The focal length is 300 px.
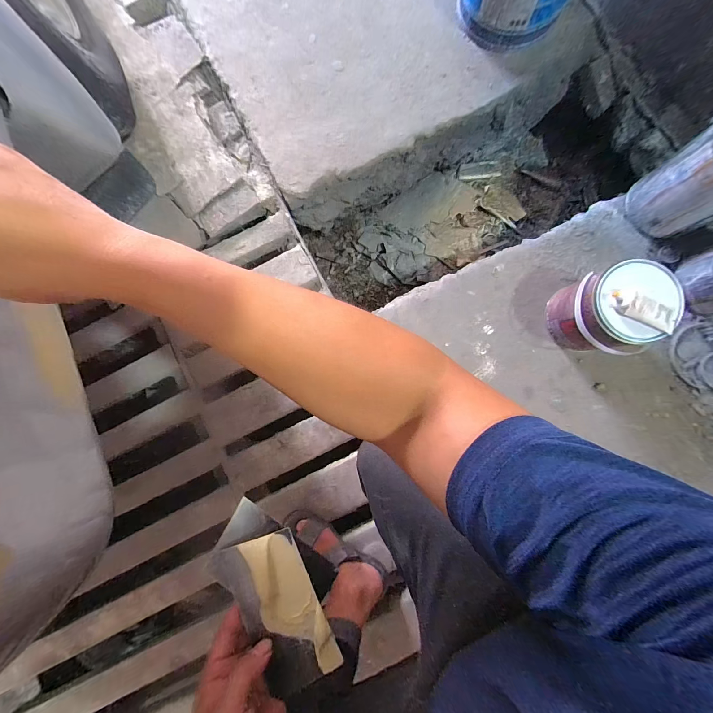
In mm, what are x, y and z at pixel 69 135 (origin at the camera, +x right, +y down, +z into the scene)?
(-443, -340, 466)

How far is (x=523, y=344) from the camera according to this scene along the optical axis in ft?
2.372

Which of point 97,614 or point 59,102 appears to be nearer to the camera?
point 59,102

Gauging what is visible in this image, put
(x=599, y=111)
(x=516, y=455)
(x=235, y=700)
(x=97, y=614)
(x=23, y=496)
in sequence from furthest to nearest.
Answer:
1. (x=599, y=111)
2. (x=97, y=614)
3. (x=235, y=700)
4. (x=23, y=496)
5. (x=516, y=455)

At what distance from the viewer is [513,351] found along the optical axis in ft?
2.344

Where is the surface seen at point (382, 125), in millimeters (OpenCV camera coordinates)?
(69, -615, 805)

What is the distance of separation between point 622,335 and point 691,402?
0.335 m

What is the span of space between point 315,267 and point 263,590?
26.51 inches

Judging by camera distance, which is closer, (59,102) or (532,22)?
(59,102)

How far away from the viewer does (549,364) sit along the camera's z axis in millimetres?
705

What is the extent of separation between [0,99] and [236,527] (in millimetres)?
598

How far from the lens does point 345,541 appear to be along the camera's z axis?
27.29 inches

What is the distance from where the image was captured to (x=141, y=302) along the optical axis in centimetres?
17.6

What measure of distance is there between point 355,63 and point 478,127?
1.259 feet

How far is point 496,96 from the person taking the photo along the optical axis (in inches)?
31.53

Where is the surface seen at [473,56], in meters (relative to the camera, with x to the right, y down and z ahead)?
(0.309, -0.794, 0.800)

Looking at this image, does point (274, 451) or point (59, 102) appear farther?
point (274, 451)

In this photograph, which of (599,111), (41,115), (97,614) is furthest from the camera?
(599,111)

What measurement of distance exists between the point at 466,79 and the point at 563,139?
15.67 inches

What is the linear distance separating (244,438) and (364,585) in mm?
412

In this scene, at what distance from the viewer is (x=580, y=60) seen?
0.829m

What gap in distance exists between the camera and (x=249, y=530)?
0.322 m

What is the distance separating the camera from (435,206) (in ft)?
3.321
